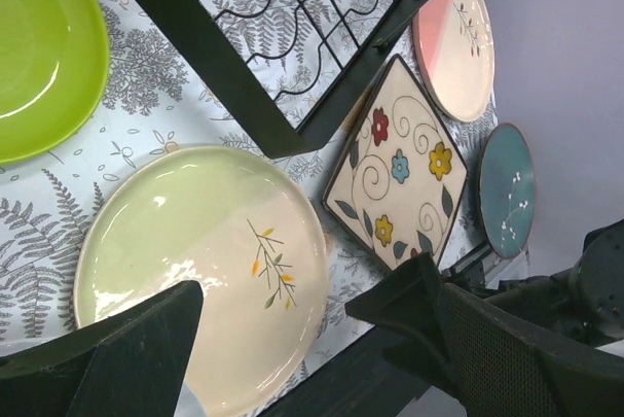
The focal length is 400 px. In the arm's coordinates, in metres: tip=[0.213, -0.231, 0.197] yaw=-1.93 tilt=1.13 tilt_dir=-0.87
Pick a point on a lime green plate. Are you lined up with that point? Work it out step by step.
Lime green plate: at (53, 33)
Spot straight below the gripper: (135, 276)
Error right in the image: about -0.053 m
Error up in the image: about 0.141 m
Image right, in the arm's axes = (cos(yaw), sin(yaw)) = (cos(-1.93), sin(-1.93)) = (-0.352, -0.936)
Image up, in the arm's axes = (-sin(yaw), cos(yaw)) = (0.936, -0.352)
Move = error right * image right + error up * image up = -0.053 * (-0.352, -0.936) + 0.141 * (0.936, -0.352) = (0.151, 0.000) m
Goal = tip + move = (0.213, -0.231) + (0.151, 0.000) = (0.364, -0.231) m
Length of the move = sqrt(0.151^2 + 0.000^2) = 0.151 m
Lined up (within 0.02 m)? 0.151 >= 0.02, so no
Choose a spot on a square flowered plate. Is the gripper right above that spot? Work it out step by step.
Square flowered plate: at (398, 180)
Spot straight below the gripper: (135, 276)
Error right in the image: about 0.286 m
Error up in the image: about 0.102 m
Image right, in the arm's axes = (cos(yaw), sin(yaw)) = (cos(-1.93), sin(-1.93)) = (-0.352, -0.936)
Image up, in the arm's axes = (-sin(yaw), cos(yaw)) = (0.936, -0.352)
Move = error right * image right + error up * image up = 0.286 * (-0.352, -0.936) + 0.102 * (0.936, -0.352) = (-0.005, -0.304) m
Goal = tip + move = (0.213, -0.231) + (-0.005, -0.304) = (0.208, -0.535) m
Length of the move = sqrt((-0.005)^2 + (-0.304)^2) = 0.304 m
Lined up (within 0.02 m)? 0.304 >= 0.02, so no
